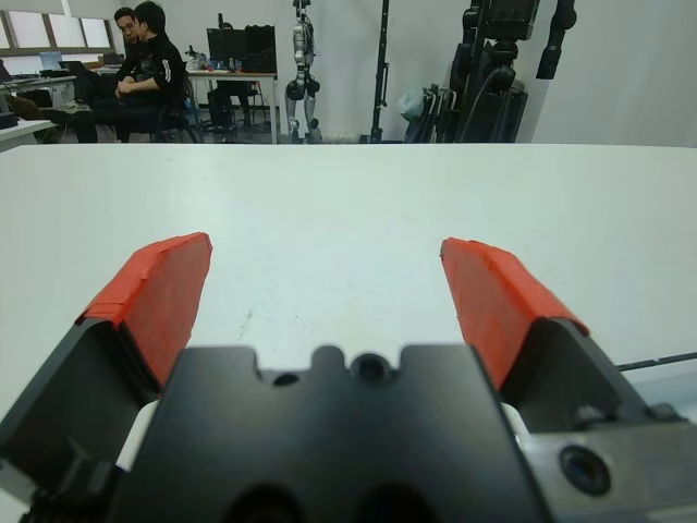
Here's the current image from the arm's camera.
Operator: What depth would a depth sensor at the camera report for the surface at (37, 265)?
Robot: approximately 0.24 m
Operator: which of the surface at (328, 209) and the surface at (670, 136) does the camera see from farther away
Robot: the surface at (670, 136)
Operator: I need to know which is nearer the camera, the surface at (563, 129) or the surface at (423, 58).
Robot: the surface at (563, 129)
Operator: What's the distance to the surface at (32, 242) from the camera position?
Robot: approximately 0.27 m
